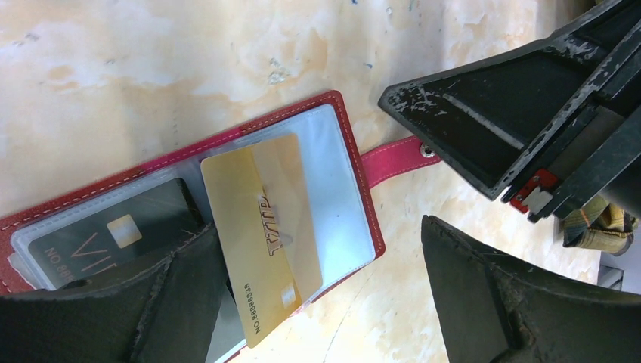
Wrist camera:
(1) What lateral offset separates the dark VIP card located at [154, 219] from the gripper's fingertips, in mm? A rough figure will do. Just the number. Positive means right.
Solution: -70
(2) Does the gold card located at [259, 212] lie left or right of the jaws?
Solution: left
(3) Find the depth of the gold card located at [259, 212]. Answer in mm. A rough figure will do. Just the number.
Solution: 145
